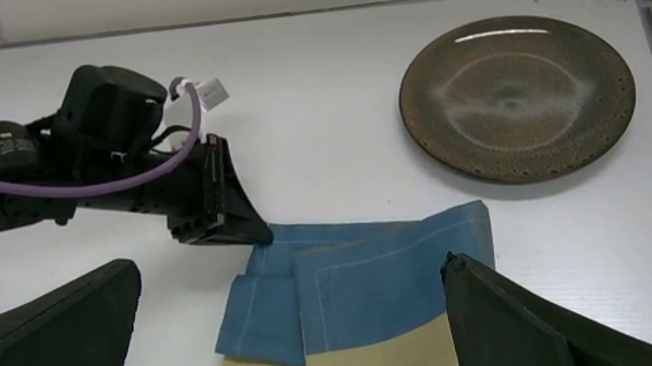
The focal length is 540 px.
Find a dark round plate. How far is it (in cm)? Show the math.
Position in the image: (512, 99)
Edge pixels: (400, 99), (635, 99)
Size in pixels = 635 - 400 = 235 px
Physical size ~ 23.9 cm
Distance from the camera = focal length * physical size / size in pixels = 540 * 23.9 / 235 = 54.9 cm
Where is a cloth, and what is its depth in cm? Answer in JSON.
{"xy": [358, 282], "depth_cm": 50.0}
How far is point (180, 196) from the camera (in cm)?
48.8
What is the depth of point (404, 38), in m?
0.697
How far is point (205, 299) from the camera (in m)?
0.556
